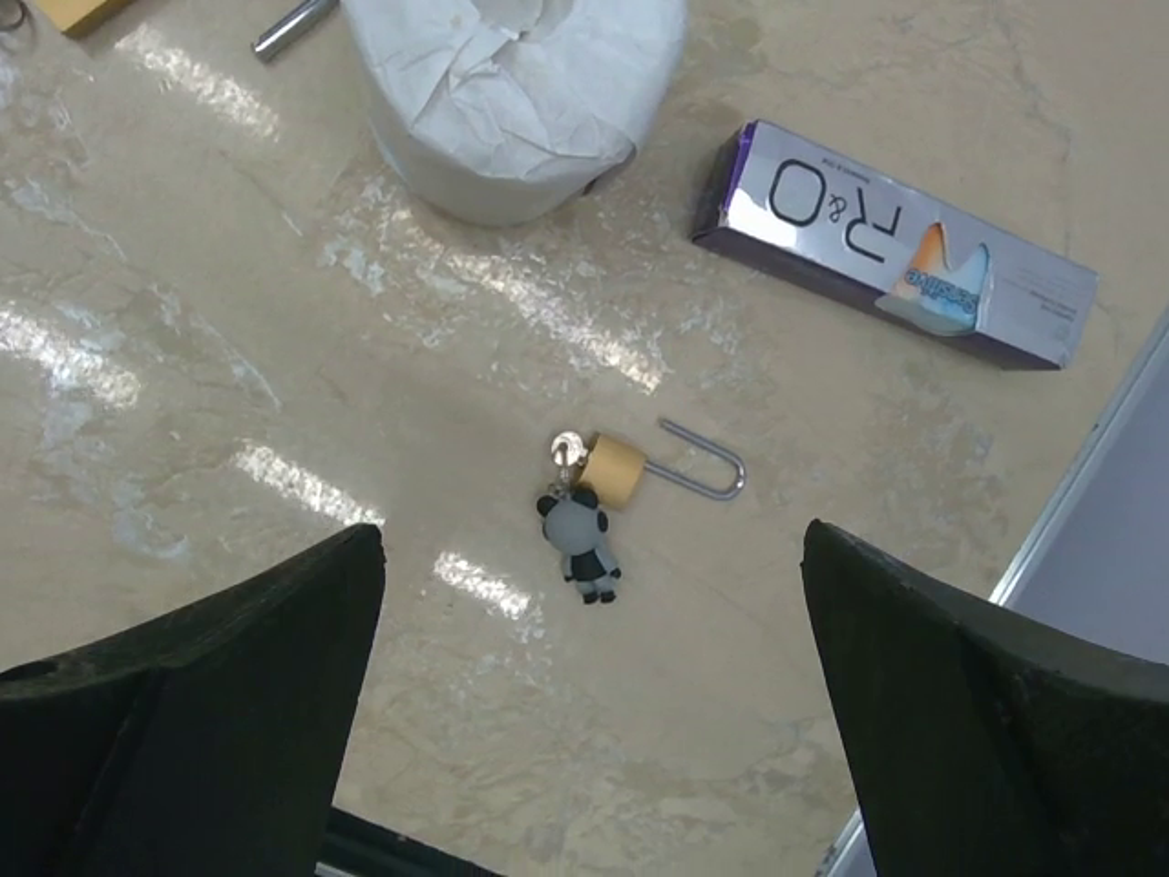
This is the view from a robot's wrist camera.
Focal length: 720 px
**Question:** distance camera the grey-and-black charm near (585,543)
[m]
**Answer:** ~0.324 metres.

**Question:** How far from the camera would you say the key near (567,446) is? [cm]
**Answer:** ~33.5 centimetres.

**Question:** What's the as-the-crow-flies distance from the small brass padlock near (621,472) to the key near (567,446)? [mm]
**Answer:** ~29 millimetres.

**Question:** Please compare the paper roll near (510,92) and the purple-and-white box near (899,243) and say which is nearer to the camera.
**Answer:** The paper roll.

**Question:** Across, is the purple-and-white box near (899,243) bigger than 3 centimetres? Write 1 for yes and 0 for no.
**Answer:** 1

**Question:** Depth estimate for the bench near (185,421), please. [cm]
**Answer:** ~30.0 centimetres.

